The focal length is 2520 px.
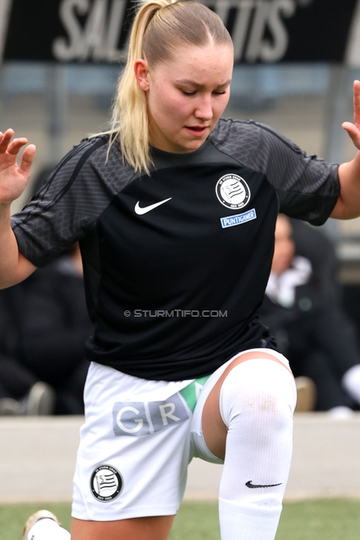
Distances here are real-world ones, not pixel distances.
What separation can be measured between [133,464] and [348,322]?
343 inches

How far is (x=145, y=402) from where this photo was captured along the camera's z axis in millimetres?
5617

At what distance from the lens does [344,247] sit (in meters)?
16.7

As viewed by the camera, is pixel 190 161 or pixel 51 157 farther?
pixel 51 157

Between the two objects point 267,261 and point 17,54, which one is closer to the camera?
point 267,261

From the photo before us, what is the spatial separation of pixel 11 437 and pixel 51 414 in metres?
1.40

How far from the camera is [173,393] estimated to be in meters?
5.62

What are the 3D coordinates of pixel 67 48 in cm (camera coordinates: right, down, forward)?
(-72, -141, 1606)

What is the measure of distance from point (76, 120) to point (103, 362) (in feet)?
35.5

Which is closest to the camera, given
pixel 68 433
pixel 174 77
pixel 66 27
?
pixel 174 77

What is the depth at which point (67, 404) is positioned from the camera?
13.6m

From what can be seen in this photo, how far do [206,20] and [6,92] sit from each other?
1113 cm

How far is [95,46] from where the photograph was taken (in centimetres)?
1604

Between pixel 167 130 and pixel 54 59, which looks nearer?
pixel 167 130

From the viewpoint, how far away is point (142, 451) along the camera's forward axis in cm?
566

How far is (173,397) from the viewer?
18.4ft

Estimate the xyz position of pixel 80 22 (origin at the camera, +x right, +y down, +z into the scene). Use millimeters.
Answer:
(-632, -1567, 15982)

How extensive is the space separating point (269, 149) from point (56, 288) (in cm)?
778

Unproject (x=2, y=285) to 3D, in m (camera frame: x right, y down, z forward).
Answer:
(-0.40, 0.03, 5.60)

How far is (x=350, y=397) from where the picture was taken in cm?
1392

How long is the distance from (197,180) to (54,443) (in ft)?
21.5

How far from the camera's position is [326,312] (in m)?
13.9

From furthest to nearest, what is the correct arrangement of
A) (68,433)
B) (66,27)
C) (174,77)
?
(66,27) > (68,433) > (174,77)
